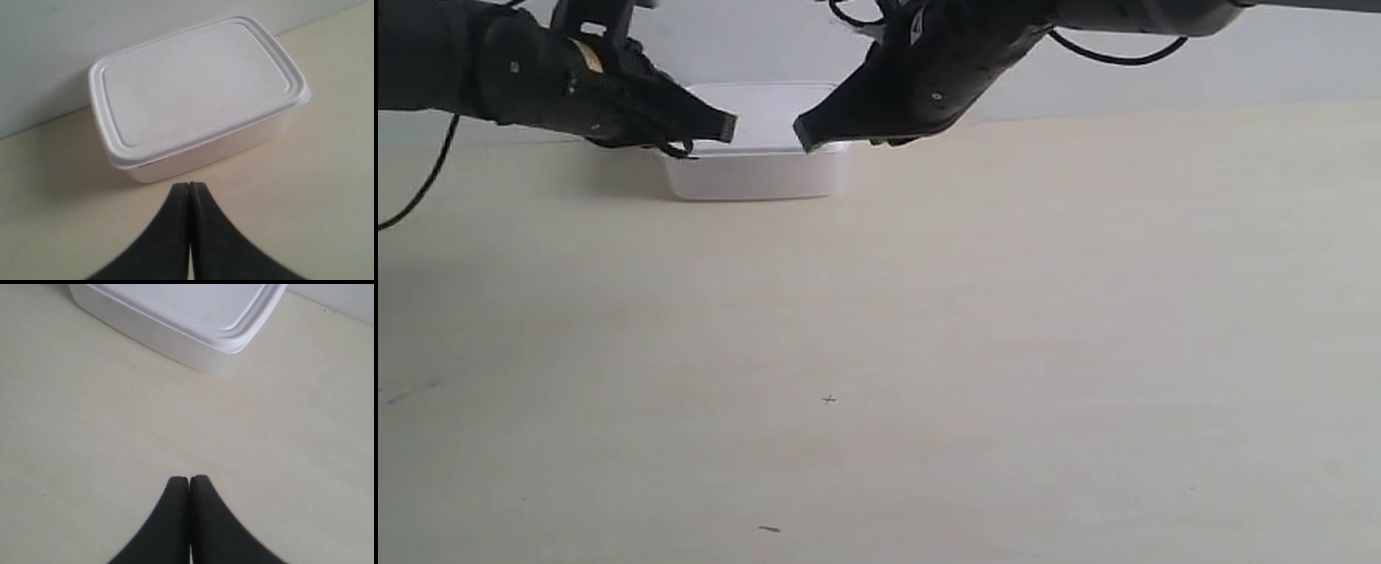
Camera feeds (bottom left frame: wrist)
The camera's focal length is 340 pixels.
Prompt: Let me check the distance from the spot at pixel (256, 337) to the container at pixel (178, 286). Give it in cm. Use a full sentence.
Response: The container at pixel (178, 286) lies at a distance from the spot at pixel (256, 337) of about 10.4 centimeters.

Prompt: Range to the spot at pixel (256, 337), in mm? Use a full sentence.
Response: Relative to the camera, the spot at pixel (256, 337) sits at a depth of 351 millimeters.

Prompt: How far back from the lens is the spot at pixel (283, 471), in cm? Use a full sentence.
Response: The camera sees the spot at pixel (283, 471) at a depth of 30.3 centimeters.

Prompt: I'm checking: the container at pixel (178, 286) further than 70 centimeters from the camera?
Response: no

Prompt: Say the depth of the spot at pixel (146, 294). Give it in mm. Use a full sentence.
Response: The depth of the spot at pixel (146, 294) is 282 millimeters.

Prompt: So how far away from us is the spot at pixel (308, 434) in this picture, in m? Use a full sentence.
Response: From where the picture was taken, the spot at pixel (308, 434) is about 0.316 meters away.

